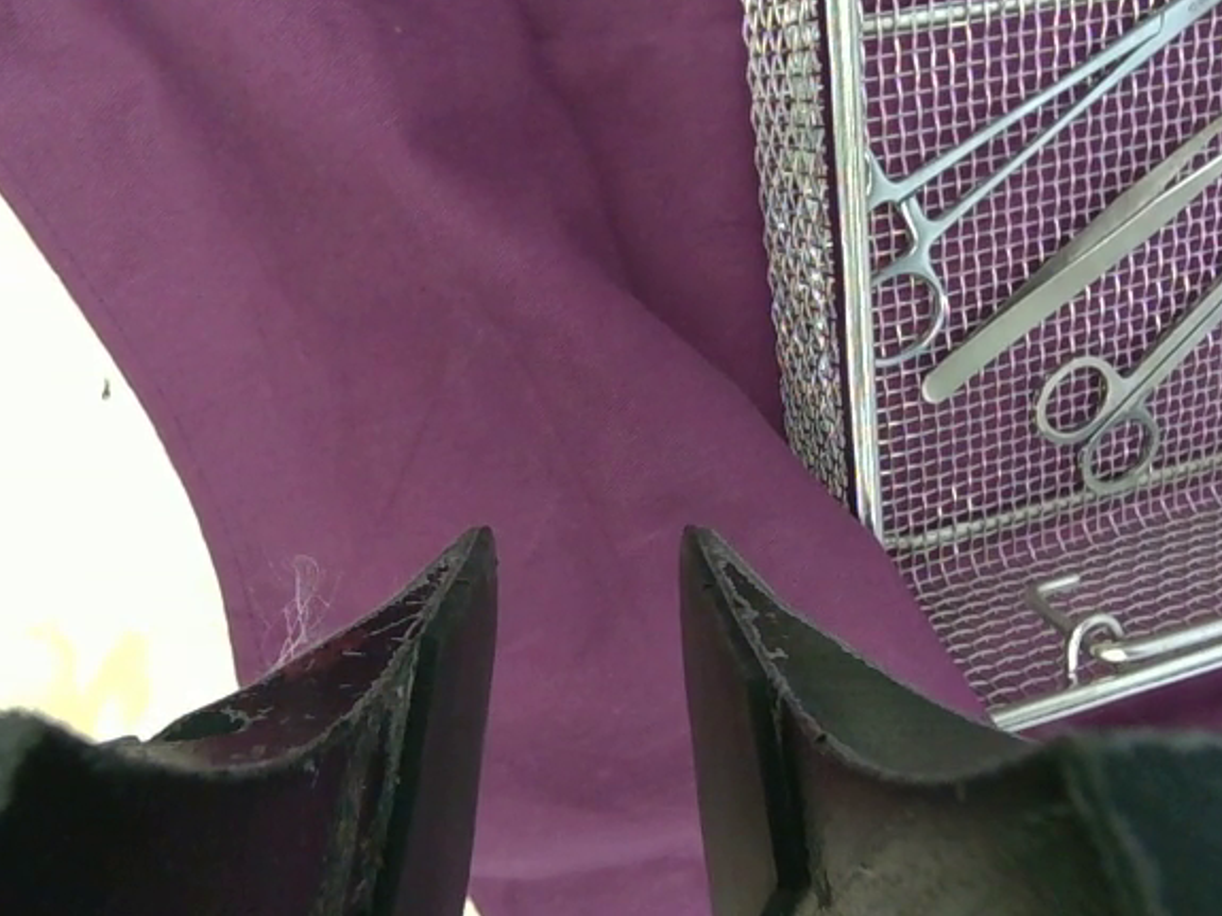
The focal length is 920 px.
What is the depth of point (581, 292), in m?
0.192
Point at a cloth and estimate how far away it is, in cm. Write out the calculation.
Pixel: (351, 128)
Edges: (171, 454), (746, 128)
Size in the image = sqrt((746 - 171)^2 + (454 - 128)^2) = 661 px
Physical size ≈ 16.6 cm
Distance = focal length * physical size / size in the image = 920 * 16.6 / 661 = 23.1 cm
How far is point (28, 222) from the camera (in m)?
0.205
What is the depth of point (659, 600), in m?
0.210
